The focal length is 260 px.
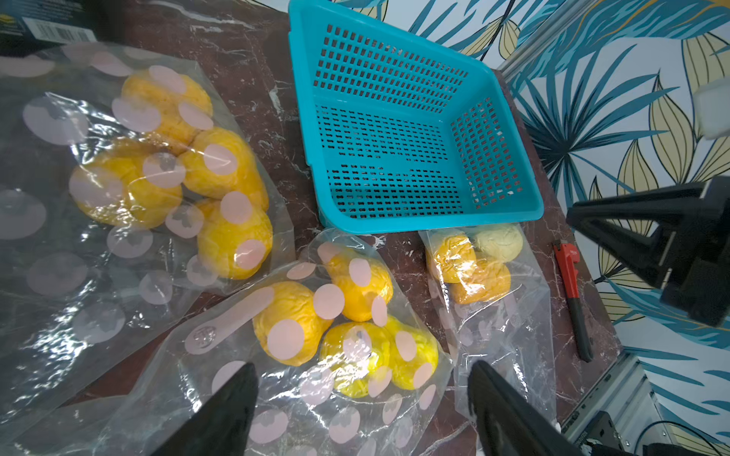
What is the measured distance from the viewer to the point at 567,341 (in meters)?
0.485

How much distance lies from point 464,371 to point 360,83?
1.383ft

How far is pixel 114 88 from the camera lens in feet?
0.595

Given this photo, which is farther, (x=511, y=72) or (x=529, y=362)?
(x=511, y=72)

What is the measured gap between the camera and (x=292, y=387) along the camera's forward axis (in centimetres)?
18.6

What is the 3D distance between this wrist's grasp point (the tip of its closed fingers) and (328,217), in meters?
0.137

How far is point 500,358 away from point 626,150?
1.702 ft

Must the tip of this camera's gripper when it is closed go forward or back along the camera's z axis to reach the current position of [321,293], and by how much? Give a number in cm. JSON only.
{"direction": "forward", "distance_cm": 11.6}

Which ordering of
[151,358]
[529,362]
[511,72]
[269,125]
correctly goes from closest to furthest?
[151,358] < [269,125] < [529,362] < [511,72]

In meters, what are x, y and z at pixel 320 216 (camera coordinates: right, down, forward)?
(-0.055, -0.012, 0.319)

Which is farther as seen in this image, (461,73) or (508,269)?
(461,73)

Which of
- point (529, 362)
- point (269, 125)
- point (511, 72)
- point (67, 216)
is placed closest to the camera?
point (67, 216)

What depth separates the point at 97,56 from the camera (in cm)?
18.6

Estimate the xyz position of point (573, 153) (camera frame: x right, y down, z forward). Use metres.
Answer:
(0.517, -0.170, 0.631)

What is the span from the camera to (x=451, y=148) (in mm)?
489

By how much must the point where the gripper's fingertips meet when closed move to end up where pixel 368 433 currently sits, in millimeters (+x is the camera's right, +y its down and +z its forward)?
(3, 112, 119)

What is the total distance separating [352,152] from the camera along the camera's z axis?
1.248 feet

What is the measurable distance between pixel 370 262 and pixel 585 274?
613 millimetres

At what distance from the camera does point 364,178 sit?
0.378m

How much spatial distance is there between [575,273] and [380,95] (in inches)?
20.39

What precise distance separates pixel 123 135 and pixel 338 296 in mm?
193

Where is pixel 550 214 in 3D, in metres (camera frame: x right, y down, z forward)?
(0.438, -0.027, 0.601)

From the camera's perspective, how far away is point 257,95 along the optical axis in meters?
0.340

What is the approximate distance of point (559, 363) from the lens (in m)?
0.456

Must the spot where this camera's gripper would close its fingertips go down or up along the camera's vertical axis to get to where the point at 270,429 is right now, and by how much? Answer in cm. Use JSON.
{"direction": "down", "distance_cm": 8.5}

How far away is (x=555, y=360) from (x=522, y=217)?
0.930ft

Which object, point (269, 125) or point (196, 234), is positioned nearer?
point (196, 234)
